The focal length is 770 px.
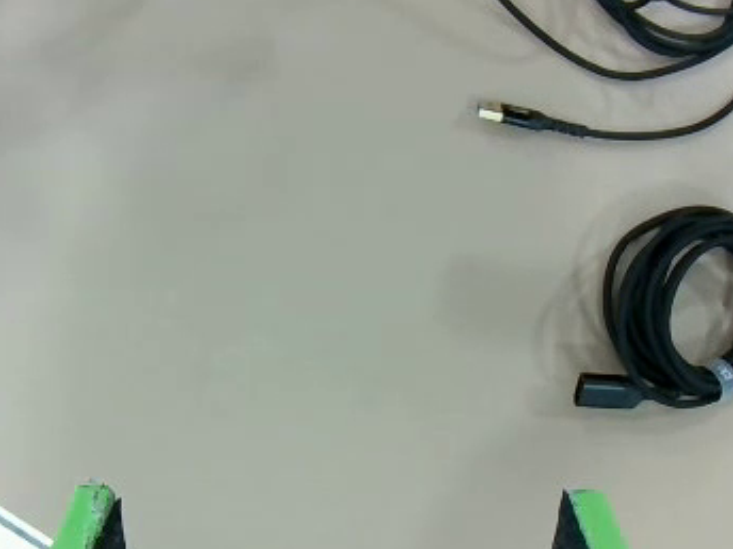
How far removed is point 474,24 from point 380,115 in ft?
0.238

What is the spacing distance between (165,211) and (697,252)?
10.69 inches

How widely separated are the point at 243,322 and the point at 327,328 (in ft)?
0.137

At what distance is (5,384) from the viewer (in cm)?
37.5

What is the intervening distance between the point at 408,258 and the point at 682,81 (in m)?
0.185

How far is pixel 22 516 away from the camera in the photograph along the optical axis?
372 millimetres

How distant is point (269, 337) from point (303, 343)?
1.7cm

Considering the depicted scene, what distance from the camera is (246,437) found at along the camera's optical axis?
37.8cm

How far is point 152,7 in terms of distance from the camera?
38.8cm

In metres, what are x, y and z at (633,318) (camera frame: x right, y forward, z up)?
(0.135, 0.374, -0.021)

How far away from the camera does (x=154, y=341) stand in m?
0.379

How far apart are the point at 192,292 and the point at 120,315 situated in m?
0.040

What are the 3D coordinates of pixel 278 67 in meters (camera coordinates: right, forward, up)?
(-0.045, 0.388, 0.108)

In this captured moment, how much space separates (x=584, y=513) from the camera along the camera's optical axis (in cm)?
12.4

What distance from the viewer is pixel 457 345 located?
384mm

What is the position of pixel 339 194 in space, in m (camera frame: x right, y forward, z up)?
(-0.013, 0.386, 0.040)

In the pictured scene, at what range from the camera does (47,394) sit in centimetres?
37.5

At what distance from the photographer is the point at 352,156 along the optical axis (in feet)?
1.271
